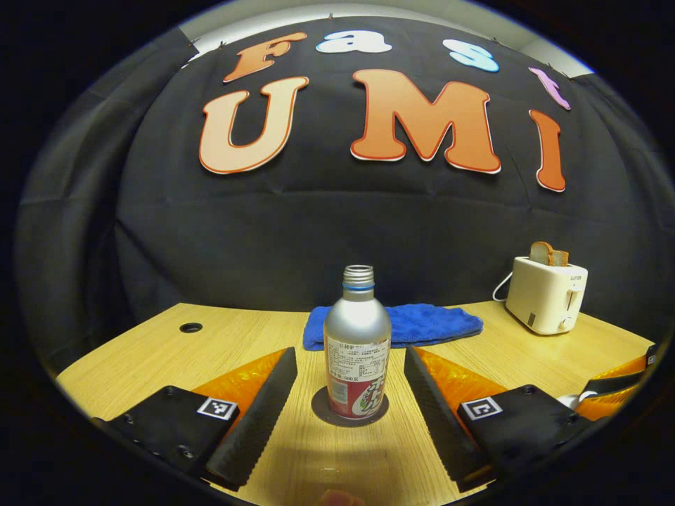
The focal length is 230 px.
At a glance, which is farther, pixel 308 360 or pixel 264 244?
pixel 264 244

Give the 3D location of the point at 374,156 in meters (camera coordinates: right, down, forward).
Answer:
(0.073, -0.223, 0.413)

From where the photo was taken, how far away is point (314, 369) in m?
0.283

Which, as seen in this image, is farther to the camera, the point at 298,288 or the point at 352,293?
the point at 298,288

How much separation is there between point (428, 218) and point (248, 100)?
0.565 metres

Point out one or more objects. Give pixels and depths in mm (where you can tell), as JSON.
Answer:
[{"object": "light wooden table", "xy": [129, 355]}, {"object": "dark round coaster", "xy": [354, 423], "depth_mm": 164}]

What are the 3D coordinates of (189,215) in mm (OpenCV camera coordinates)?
(-370, -108, 467)

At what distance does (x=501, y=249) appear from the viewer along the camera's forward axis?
1.528 feet

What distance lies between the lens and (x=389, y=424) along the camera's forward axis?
0.524 ft

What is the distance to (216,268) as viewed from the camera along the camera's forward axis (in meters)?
0.493

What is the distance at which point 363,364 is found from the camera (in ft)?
0.495

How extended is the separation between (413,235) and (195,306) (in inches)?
23.28

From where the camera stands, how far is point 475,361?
0.846 feet

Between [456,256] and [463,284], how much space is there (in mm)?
90

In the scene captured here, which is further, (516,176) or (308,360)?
(516,176)

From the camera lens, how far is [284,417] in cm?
18.1

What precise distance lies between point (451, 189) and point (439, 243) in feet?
0.458

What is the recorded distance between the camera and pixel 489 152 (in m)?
0.395
